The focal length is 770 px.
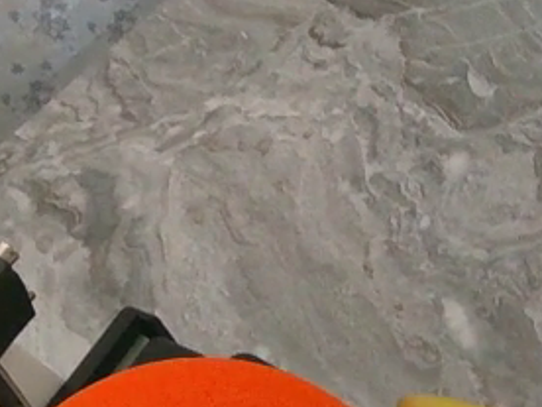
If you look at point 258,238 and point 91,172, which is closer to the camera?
point 258,238

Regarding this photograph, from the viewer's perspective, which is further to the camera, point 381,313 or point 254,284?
point 254,284

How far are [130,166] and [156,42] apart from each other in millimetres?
152

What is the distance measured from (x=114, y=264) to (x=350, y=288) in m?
0.177

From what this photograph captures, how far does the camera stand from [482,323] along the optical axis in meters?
0.434

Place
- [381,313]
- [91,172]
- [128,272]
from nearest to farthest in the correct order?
[381,313], [128,272], [91,172]

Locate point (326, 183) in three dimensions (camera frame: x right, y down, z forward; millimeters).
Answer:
(37, -14, 530)

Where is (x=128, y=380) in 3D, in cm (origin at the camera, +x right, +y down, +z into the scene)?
(-1.5, 1.8, 8.1)

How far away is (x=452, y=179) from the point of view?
0.498 m

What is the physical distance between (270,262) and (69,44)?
38.8 centimetres

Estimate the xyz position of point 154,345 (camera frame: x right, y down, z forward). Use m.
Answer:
(-0.028, 0.033, 0.183)

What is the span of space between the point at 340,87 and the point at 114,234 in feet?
0.663

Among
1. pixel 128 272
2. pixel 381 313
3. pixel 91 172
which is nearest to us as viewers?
pixel 381 313

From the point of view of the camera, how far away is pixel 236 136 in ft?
1.930

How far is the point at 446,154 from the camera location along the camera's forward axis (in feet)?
1.677

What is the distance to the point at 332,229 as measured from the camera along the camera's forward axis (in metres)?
0.505

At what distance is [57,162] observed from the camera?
644 millimetres

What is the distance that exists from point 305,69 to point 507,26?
151mm

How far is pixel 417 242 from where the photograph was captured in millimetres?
478

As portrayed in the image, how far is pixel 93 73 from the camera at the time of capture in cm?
70.5

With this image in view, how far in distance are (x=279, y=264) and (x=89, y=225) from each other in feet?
0.548

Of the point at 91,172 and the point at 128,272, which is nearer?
the point at 128,272

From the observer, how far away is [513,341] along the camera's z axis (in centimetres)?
42.3
